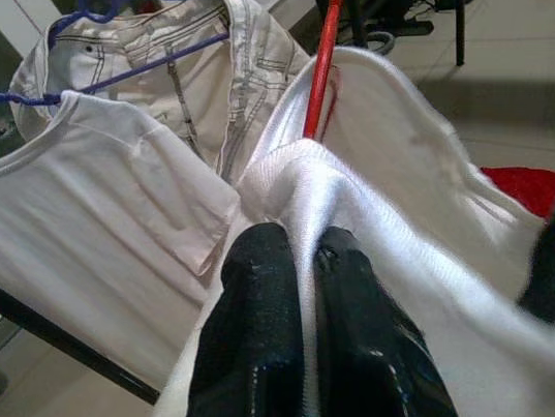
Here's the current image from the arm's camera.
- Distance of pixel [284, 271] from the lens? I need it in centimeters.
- I'd say 7.2 centimeters.
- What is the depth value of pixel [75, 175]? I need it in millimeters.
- 438 millimeters.
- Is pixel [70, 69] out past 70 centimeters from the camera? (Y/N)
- N
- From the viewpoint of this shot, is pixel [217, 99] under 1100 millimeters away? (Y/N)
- Y
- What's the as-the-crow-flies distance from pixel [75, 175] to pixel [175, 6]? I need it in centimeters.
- Looks like 23.4 centimeters.
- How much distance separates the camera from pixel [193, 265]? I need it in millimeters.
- Its depth is about 513 millimeters.
